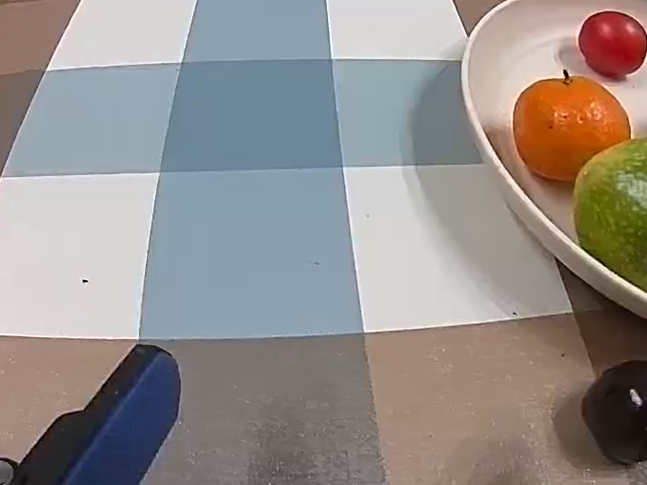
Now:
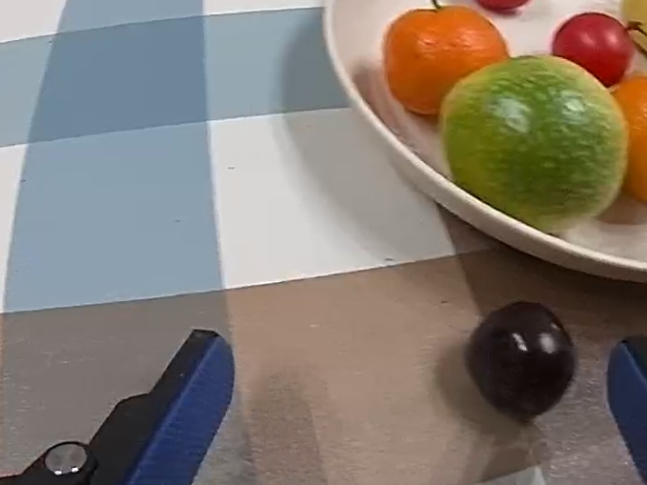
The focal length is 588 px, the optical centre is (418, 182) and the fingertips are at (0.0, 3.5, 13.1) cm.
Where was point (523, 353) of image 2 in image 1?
[637, 407]
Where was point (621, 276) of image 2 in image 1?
out of view
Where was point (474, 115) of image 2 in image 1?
[608, 192]
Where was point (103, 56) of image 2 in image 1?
[231, 90]
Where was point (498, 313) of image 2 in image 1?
[614, 370]
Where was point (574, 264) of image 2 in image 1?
out of view
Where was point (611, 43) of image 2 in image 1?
out of view
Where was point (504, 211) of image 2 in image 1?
[627, 279]
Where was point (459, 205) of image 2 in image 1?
[581, 266]
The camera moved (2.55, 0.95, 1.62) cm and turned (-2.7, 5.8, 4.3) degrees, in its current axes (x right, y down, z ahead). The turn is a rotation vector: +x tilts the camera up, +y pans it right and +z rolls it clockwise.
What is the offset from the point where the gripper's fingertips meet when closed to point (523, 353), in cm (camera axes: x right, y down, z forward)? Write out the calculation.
Match in image 1: (637, 407)
Lens distortion: too large to triangulate
Depth ≈ 14.7 cm
Right of the camera ≈ 2.8 cm
Down from the camera ≈ 4.4 cm
From the fingertips = (right, down, depth) - fingertips = (2.8, 4.4, 14.7) - (0.0, 3.5, 13.1) = (2.8, 0.9, 1.6) cm
Is that point where the fingertips would close? maybe
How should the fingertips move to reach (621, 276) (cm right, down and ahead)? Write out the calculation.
Match in image 1: out of view, so can't triangulate
Depth ≈ 16.9 cm
Right of the camera ≈ 6.2 cm
Down from the camera ≈ 2.8 cm
From the fingertips = (right, down, depth) - fingertips = (6.2, 2.8, 16.9) - (0.0, 3.5, 13.1) = (6.2, -0.7, 3.8) cm
Is that point where the fingertips would close? no
